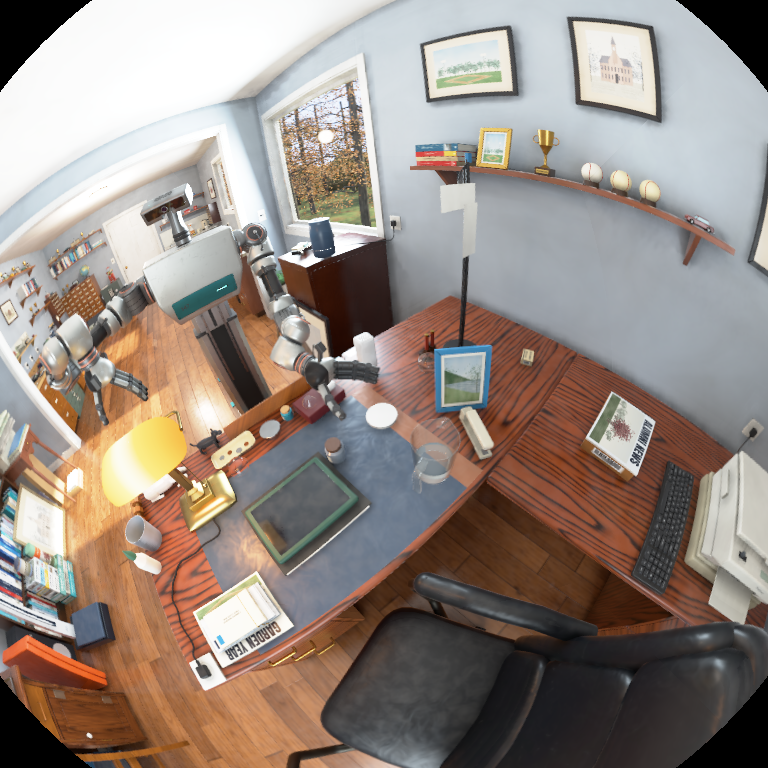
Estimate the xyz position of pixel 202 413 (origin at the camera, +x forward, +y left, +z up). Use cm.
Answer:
(208.4, 150.7, -24.5)

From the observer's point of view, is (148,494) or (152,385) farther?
(152,385)

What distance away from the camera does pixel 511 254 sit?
3.581ft

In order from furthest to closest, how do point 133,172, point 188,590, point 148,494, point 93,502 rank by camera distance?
point 133,172 → point 93,502 → point 148,494 → point 188,590

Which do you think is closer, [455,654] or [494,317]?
[455,654]

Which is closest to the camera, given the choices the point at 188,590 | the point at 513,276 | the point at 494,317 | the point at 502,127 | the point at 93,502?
the point at 188,590

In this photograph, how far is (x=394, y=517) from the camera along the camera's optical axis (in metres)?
0.68

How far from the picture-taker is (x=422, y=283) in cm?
162.0

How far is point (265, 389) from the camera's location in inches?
59.78

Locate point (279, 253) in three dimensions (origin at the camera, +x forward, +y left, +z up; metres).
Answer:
(2.731, 1.106, 1.381)

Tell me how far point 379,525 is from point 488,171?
3.836ft

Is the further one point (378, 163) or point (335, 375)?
point (378, 163)

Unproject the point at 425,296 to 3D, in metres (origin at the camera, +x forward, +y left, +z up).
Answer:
(1.663, -0.246, 0.520)

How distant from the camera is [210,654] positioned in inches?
15.42

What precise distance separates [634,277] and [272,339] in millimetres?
2864

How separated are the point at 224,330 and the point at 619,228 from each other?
166.8 centimetres

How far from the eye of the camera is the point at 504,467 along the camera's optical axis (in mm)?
740

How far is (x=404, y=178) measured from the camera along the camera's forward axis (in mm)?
1250

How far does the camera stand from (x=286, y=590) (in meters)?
0.55

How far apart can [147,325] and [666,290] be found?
5911 millimetres

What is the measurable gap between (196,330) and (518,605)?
1488 millimetres

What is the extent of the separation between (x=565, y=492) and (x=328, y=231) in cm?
150.4

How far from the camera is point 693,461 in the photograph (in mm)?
585
